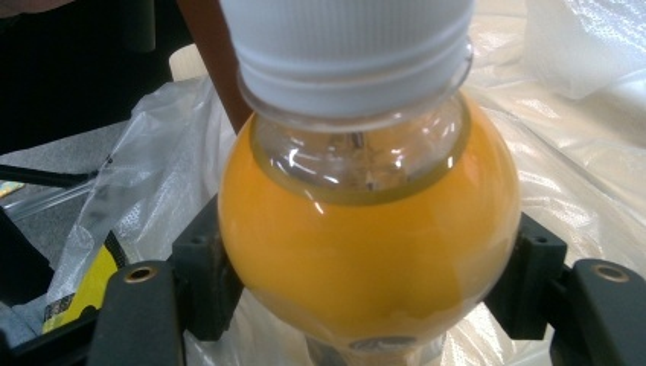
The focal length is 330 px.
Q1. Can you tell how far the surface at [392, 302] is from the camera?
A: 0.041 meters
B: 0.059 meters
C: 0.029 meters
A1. B

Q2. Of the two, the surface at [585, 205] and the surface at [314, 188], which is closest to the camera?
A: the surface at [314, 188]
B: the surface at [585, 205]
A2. A

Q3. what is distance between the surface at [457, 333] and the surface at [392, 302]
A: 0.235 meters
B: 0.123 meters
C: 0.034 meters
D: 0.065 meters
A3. B

